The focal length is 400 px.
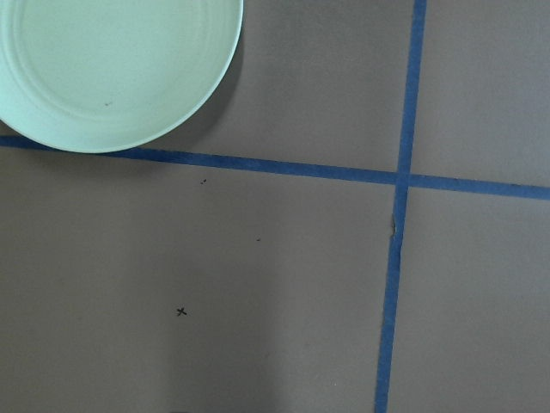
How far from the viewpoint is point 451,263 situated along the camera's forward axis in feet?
1.033

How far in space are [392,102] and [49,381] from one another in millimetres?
362

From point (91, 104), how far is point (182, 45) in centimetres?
8.8

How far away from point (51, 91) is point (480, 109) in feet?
1.134

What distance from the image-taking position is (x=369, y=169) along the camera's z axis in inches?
12.55

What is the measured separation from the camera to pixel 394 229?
31.7cm

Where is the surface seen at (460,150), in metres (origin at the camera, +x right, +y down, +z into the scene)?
(0.146, -0.044, 0.316)

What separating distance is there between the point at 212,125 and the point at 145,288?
0.474ft

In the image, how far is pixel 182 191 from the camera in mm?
325

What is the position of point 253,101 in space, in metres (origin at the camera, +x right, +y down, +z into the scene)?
(-0.019, -0.085, 0.324)

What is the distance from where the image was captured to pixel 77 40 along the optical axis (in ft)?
1.068

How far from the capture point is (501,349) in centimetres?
31.2

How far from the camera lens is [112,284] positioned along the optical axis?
32.6cm

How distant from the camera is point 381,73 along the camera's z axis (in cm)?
32.0

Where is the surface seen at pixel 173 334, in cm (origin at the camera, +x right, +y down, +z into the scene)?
(-8.4, 10.5, 32.4)

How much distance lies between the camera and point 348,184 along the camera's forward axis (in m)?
0.319

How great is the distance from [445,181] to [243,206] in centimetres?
16.3

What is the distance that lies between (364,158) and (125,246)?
208 millimetres
